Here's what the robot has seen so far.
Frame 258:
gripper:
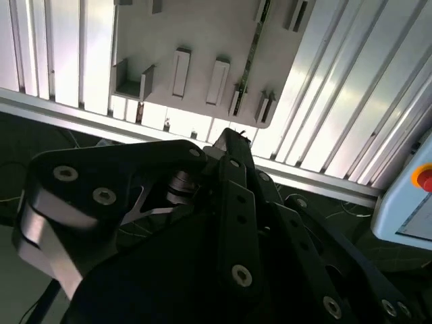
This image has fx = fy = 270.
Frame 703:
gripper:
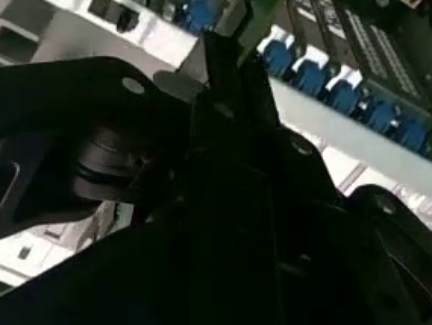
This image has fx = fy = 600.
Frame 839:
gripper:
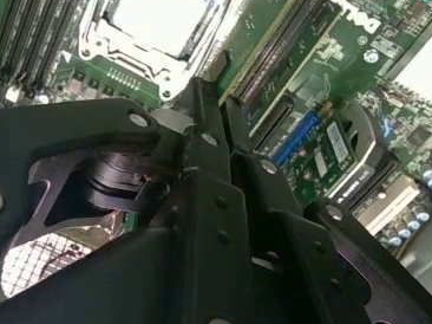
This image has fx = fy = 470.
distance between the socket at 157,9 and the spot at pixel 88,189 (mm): 175
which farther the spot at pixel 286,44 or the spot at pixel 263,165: spot at pixel 286,44
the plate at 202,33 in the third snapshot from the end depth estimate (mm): 302
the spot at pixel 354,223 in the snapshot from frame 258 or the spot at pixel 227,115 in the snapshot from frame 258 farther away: spot at pixel 354,223 in the snapshot from frame 258
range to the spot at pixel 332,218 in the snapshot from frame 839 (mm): 120
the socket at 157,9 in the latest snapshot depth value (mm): 255
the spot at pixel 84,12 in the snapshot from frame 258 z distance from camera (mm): 305
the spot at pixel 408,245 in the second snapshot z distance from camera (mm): 114
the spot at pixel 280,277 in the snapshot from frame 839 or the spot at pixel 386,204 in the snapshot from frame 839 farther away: spot at pixel 386,204 in the snapshot from frame 839
